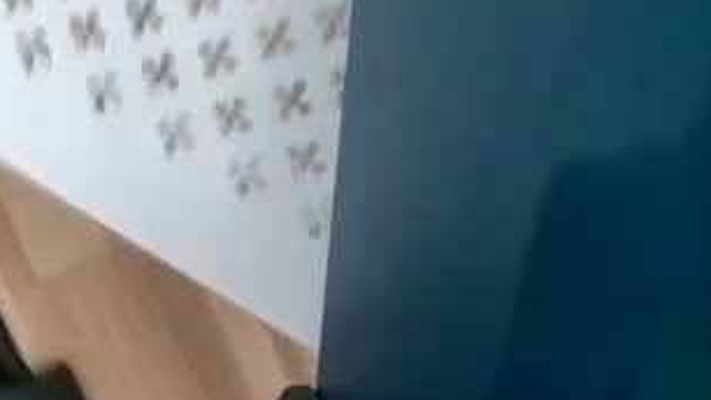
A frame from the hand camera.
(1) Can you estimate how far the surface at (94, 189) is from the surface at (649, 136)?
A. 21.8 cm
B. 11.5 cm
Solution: B
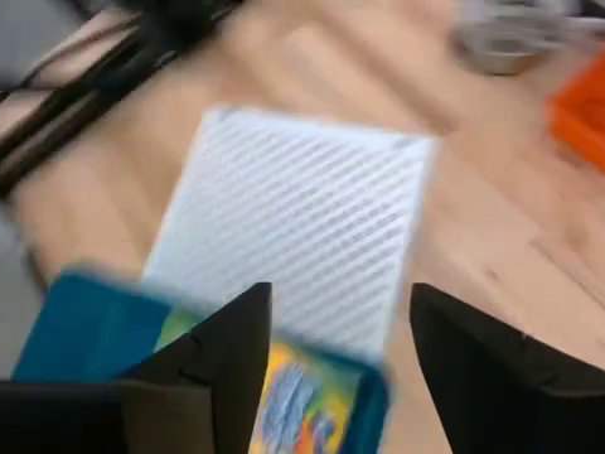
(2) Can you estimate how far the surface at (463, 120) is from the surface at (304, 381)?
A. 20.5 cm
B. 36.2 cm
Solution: B
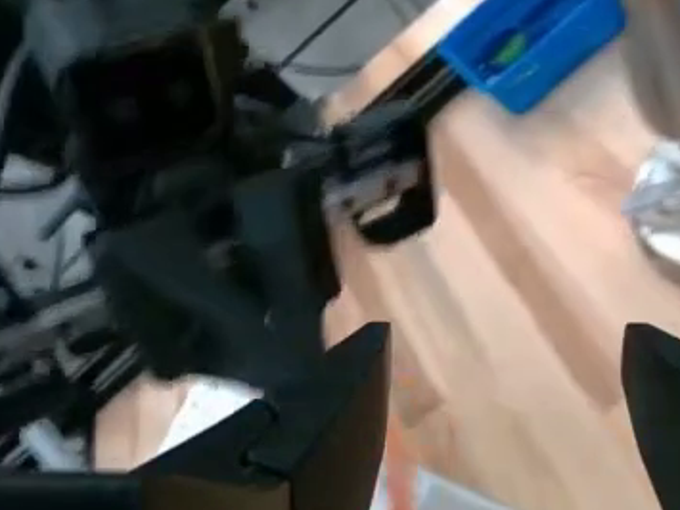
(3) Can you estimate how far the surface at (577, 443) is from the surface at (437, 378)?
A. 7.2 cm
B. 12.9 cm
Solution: B
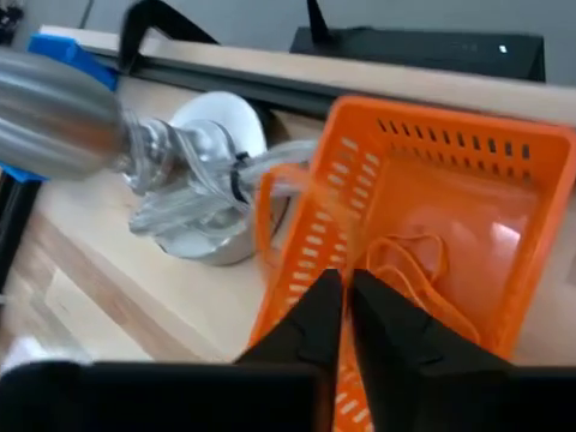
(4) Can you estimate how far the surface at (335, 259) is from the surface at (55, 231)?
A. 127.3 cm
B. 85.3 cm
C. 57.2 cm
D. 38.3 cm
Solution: D
